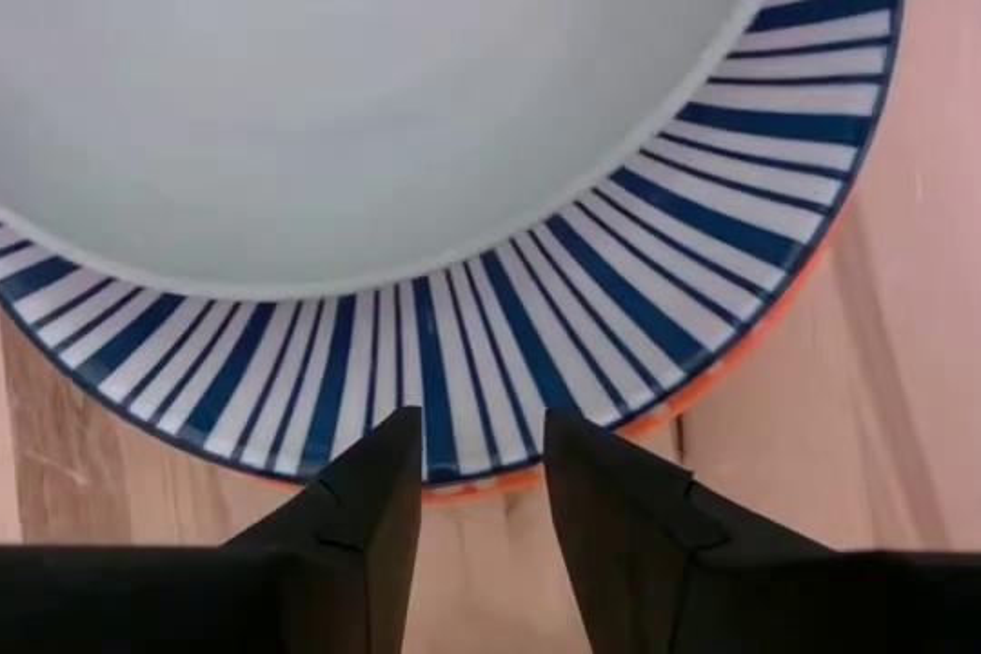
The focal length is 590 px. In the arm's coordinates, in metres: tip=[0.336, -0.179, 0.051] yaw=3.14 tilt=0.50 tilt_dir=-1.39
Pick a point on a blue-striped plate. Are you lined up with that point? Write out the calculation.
Blue-striped plate: pixel (440, 371)
Where the gripper would land: (482, 433)
Error right in the picture ≈ -0.009 m
Error up in the picture ≈ 0.013 m
Picture right, in the arm's axes = (cos(yaw), sin(yaw)) = (cos(3.14), sin(3.14)) = (-1.000, 0.002)
Picture up, in the arm's axes = (-sin(yaw), cos(yaw)) = (-0.002, -1.000)
Move = error right · picture right + error up · picture up = -0.009 · (-1.000, 0.002) + 0.013 · (-0.002, -1.000) = (0.009, -0.013) m
Goal = tip + move = (0.336, -0.179) + (0.009, -0.013) = (0.345, -0.192) m
Length of the move = √(0.009² + (-0.013)²) = 0.016 m
Lined up (within 0.02 m)? 0.016 < 0.02, so yes
